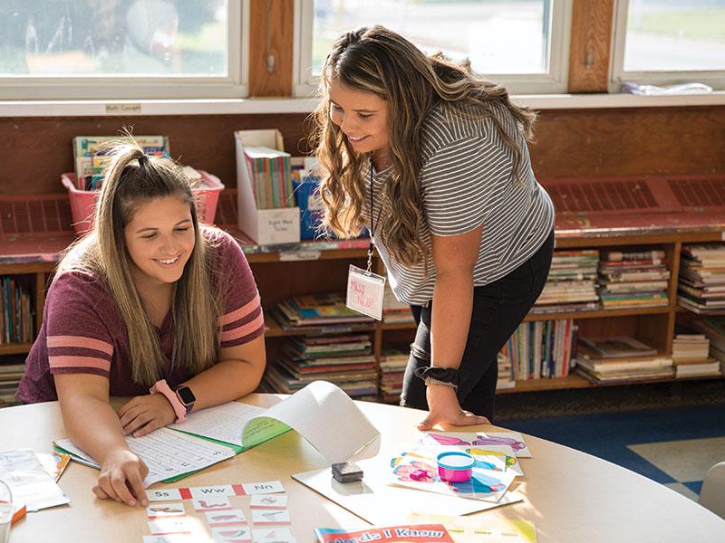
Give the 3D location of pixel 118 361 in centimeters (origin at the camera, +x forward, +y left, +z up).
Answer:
(210, 49, -18)

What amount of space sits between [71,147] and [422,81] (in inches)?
73.2

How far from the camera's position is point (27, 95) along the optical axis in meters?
3.57

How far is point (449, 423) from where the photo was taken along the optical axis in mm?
2044

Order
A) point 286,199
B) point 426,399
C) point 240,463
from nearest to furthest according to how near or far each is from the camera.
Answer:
point 240,463 < point 426,399 < point 286,199

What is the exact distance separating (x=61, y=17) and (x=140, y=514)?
7.89 feet

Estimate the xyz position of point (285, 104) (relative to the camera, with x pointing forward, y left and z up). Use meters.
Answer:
(3.77, 0.28, 0.60)

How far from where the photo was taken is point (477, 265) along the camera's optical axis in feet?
7.76

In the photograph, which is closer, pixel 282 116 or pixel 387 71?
pixel 387 71

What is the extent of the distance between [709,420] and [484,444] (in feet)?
7.93

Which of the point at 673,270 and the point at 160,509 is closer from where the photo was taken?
the point at 160,509

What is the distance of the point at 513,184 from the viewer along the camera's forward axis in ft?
7.53

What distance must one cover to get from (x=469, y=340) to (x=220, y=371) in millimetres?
578

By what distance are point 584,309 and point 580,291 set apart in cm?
7

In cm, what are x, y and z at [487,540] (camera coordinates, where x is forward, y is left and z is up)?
(161, -19, -41)

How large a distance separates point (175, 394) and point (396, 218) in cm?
57

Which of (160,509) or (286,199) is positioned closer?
(160,509)

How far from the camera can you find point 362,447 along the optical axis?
6.32ft

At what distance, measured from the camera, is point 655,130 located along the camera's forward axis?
14.2 ft

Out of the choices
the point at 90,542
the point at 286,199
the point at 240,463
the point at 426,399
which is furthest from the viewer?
the point at 286,199

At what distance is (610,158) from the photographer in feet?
14.0

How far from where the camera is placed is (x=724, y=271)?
401cm

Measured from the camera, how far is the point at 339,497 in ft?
5.69
